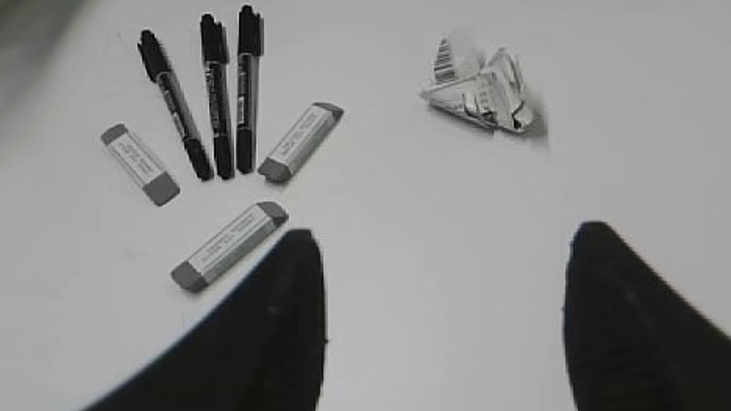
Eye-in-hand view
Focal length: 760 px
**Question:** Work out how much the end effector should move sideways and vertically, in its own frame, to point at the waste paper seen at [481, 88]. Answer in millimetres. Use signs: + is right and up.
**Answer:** 25, -87

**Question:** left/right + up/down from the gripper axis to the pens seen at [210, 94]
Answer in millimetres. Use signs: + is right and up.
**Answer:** -135, -98

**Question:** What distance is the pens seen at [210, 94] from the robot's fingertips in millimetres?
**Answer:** 368

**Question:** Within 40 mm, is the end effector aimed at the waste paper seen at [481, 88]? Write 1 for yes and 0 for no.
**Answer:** 0

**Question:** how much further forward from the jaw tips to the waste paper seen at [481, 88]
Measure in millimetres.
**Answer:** 306

